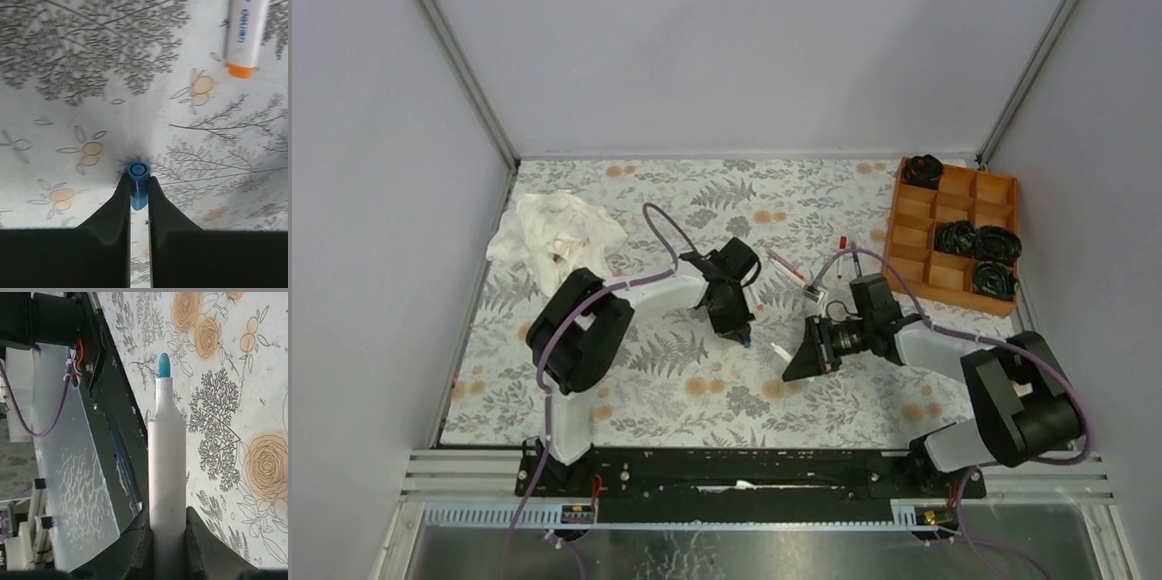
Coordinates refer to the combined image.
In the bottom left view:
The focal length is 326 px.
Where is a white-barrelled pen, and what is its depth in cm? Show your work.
Pixel: (166, 460)
Edges: (148, 500), (185, 500)
Size in pixels = 185 - 148 = 37 px
Physical size ~ 1.2 cm
Distance from the camera = focal length * physical size / size in pixels = 326 * 1.2 / 37 = 10.6 cm
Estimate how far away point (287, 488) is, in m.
0.180
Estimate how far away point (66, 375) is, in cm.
53.8
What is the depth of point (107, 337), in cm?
39.2
